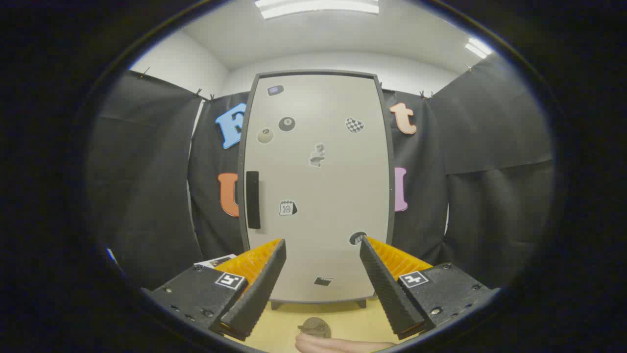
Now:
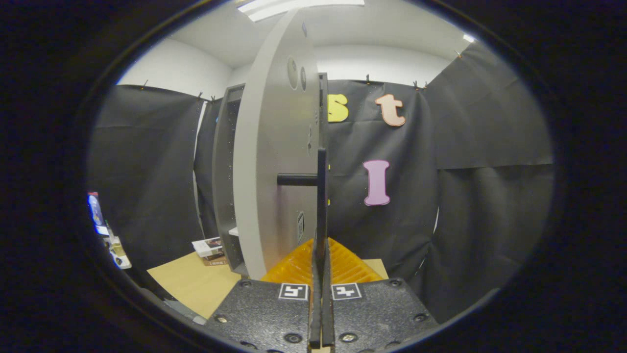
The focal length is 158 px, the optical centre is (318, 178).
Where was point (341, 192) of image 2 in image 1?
hidden
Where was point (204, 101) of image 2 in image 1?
[202, 99]
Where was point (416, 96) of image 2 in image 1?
[423, 105]
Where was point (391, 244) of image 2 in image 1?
[408, 248]
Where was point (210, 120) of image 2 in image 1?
[208, 121]
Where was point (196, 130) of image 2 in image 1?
[191, 131]
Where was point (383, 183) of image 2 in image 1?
[401, 189]
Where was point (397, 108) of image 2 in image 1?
[409, 116]
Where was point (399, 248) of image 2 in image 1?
[416, 250]
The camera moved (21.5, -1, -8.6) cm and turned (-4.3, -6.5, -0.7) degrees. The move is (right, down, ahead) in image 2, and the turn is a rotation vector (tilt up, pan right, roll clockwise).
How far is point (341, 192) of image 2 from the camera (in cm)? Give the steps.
Same point in image 1: hidden, so can't triangulate
Estimated depth ≈ 96.0 cm
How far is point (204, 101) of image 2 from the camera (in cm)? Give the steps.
Same point in image 1: (202, 99)
Lens distortion: too large to triangulate
Estimated depth ≈ 102.1 cm
